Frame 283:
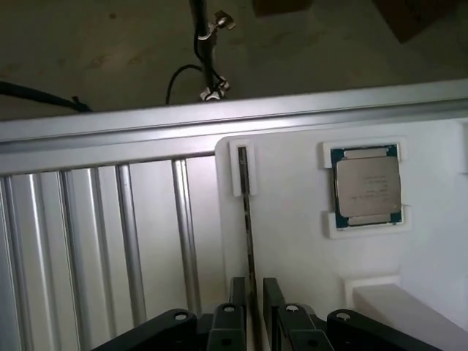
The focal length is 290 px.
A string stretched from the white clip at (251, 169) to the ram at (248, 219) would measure 3.4 cm.
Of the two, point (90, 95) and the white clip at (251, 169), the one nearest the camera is the white clip at (251, 169).
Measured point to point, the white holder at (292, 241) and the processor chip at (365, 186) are 6.1 cm apart.
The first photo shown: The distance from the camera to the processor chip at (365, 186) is 18.8 cm.
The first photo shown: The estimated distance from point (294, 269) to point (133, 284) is 11.6 cm.
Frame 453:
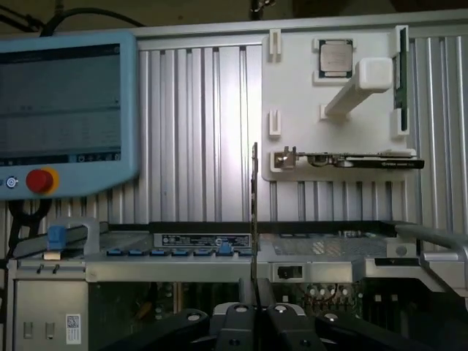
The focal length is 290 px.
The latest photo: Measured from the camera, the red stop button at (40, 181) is 37.1 cm away.
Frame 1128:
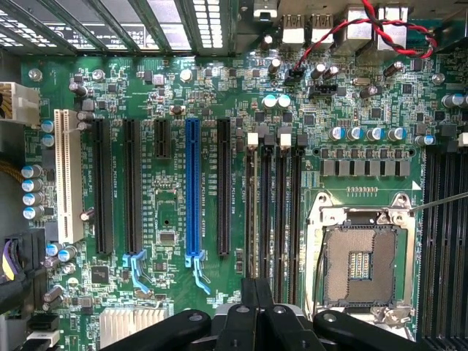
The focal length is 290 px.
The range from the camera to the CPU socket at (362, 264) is 20.2 cm.
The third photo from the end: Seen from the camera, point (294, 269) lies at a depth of 19.9 cm.
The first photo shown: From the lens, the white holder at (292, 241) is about 19.9 cm away.
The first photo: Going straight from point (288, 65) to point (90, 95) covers 72.8 cm.
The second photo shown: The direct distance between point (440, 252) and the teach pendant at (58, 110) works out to 47.7 cm.
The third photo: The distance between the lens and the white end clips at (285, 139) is 17.8 cm.
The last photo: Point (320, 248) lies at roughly 20.1 cm from the camera.
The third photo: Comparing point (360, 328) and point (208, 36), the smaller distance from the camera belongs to point (360, 328).
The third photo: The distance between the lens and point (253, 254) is 20.1 cm.
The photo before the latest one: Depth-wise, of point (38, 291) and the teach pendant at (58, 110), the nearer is point (38, 291).
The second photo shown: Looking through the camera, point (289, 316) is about 10.3 cm away.
